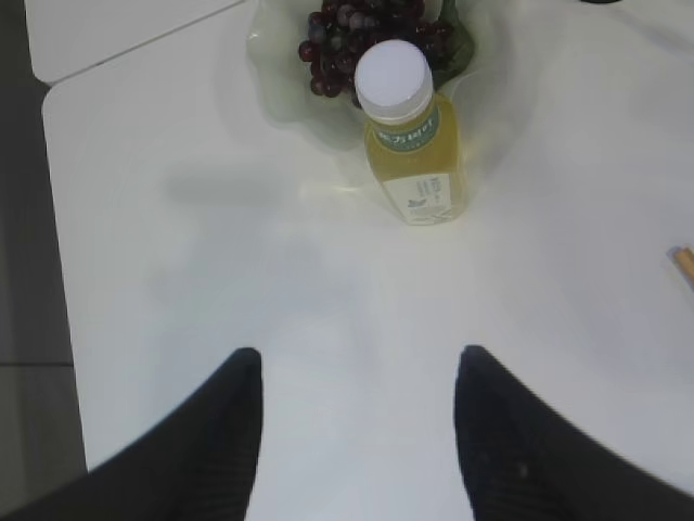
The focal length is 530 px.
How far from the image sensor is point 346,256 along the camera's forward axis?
1.567ft

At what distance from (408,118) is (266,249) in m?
0.25

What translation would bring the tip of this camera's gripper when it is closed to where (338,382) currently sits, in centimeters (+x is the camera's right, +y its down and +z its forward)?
(-1.0, 8.7, 33.4)

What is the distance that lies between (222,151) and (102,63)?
0.644 feet

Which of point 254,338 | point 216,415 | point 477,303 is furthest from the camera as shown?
point 254,338

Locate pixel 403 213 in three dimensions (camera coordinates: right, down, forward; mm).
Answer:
(45, -23, 422)

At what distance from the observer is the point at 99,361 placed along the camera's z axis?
1.689ft

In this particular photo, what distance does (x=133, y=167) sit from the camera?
55.8 cm

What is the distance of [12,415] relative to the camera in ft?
2.73

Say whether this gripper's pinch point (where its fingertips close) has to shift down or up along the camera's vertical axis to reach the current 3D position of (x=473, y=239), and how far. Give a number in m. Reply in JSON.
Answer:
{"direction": "up", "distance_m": 0.035}

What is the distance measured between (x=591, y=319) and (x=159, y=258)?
39.1 cm

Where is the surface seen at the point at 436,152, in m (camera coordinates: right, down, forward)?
(0.055, -0.056, 0.333)

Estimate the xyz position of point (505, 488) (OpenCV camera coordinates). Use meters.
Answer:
(0.026, 0.040, 0.087)

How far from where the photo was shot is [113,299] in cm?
52.7

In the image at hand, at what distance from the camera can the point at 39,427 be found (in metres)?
0.88

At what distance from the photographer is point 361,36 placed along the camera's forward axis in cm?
44.8

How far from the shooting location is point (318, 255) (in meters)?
0.48

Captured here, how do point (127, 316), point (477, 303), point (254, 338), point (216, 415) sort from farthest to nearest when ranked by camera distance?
point (127, 316)
point (254, 338)
point (477, 303)
point (216, 415)

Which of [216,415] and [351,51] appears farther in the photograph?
[351,51]

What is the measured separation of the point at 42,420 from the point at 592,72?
3.094 ft

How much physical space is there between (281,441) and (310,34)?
361 millimetres

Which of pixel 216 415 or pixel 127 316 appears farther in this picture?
pixel 127 316

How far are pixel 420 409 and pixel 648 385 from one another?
0.17 meters

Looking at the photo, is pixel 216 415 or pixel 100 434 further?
pixel 100 434

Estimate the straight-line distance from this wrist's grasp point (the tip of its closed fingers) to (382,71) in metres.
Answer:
0.20

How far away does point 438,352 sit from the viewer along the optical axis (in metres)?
0.44

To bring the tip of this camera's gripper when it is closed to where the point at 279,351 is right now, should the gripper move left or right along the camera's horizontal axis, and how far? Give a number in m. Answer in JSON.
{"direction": "left", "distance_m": 0.063}
